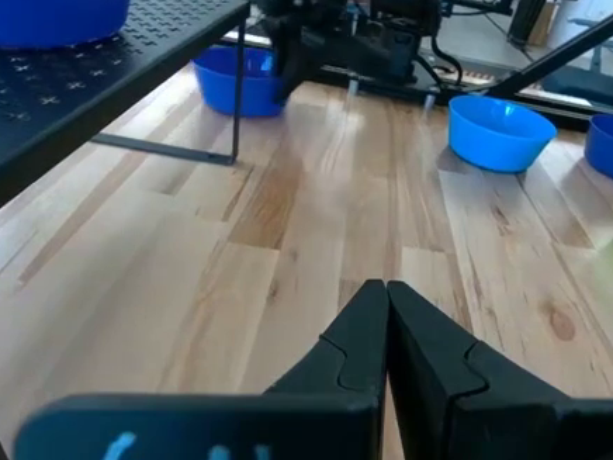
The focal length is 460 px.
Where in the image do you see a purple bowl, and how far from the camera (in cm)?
(218, 87), 50.0 cm

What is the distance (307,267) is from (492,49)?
3.597 meters

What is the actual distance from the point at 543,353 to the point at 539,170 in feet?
0.954

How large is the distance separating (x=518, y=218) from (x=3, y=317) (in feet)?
1.284

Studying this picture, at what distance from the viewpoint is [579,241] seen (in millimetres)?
389

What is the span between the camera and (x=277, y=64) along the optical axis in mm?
469

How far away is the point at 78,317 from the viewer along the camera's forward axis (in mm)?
265

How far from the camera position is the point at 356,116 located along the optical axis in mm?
563

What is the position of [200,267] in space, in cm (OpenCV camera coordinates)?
(-6.9, 2.5, 30.8)

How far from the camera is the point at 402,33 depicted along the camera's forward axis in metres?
0.582

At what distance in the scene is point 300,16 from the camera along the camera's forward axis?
0.427 meters

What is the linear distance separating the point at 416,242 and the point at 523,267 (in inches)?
3.43

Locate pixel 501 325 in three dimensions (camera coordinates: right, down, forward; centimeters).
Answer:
(13.1, 6.4, 29.4)

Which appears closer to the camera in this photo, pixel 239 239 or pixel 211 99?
pixel 239 239

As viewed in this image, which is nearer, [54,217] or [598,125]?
[54,217]

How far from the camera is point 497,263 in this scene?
34.8 cm

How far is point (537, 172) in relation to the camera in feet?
1.628

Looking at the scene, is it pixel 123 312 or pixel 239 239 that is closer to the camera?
pixel 123 312
